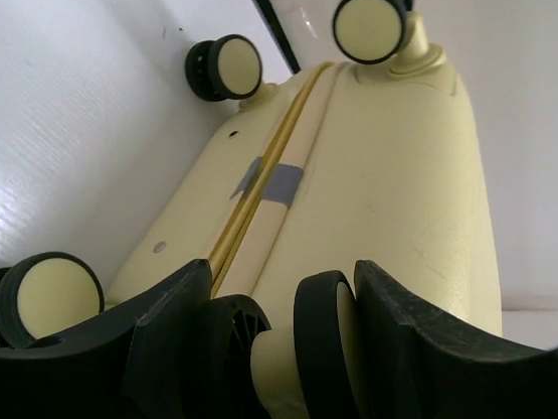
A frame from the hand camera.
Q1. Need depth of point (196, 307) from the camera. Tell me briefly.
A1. Looks like 121 mm.

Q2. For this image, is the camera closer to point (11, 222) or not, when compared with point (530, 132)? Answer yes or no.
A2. yes

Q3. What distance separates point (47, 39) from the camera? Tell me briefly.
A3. About 262 mm.

